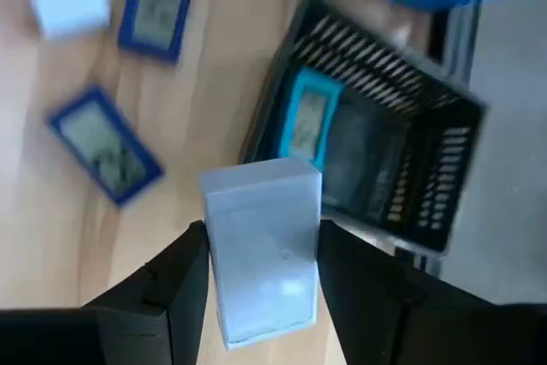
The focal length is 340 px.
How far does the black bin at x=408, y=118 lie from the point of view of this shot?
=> That's 0.264 m.
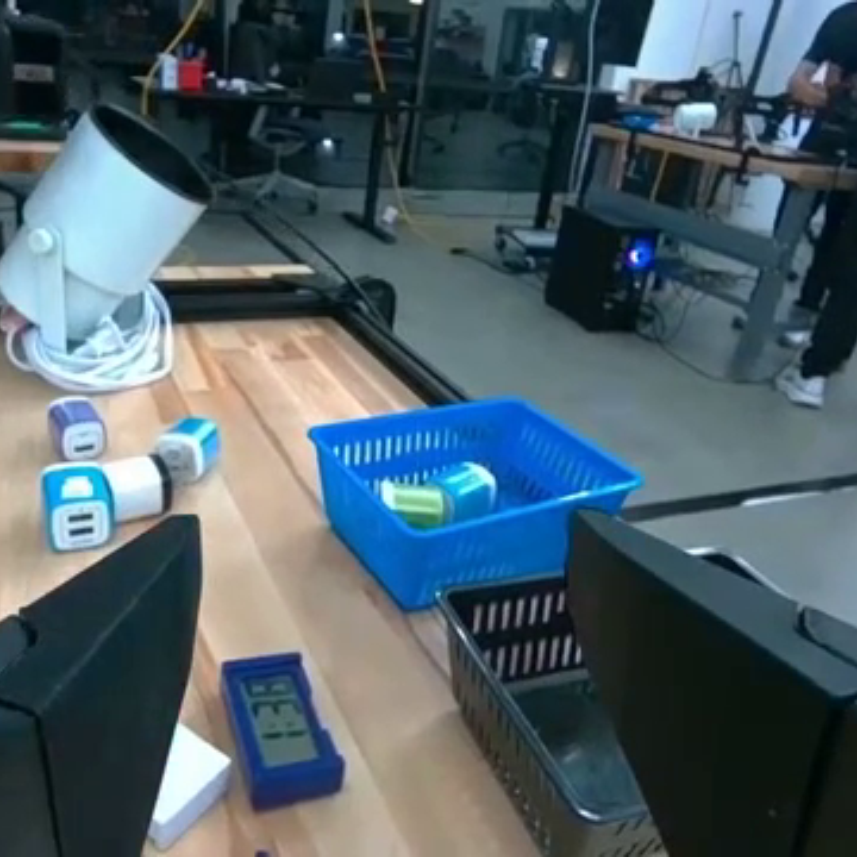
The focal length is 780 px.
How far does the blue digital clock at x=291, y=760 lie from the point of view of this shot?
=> That's 0.293 m.
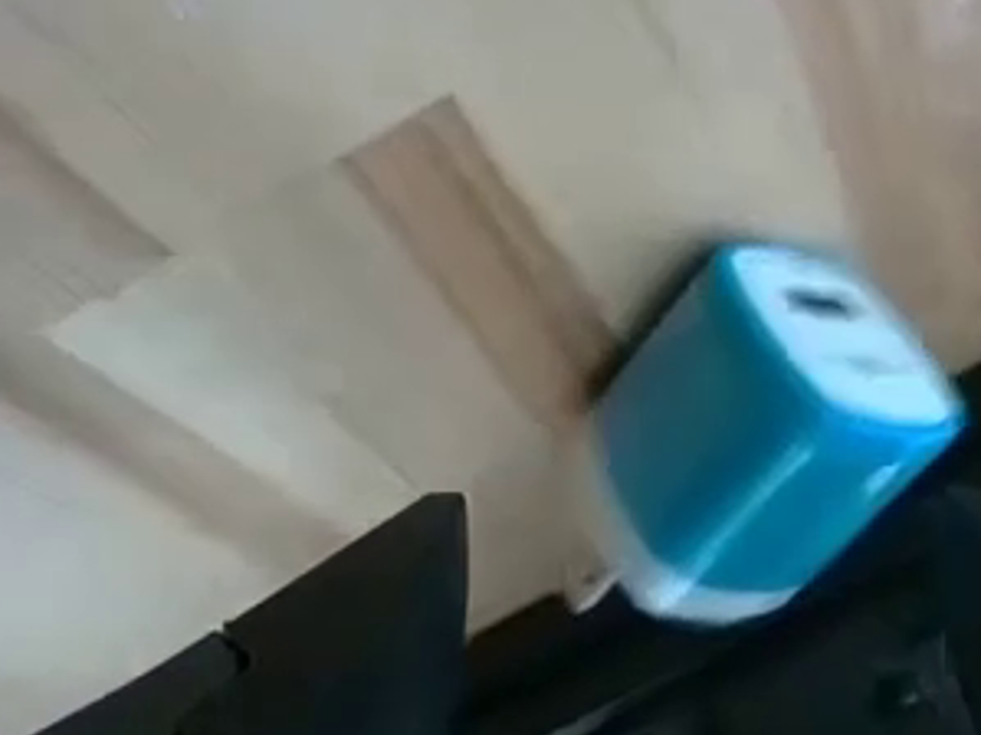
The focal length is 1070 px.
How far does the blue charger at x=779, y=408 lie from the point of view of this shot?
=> That's 0.113 m.
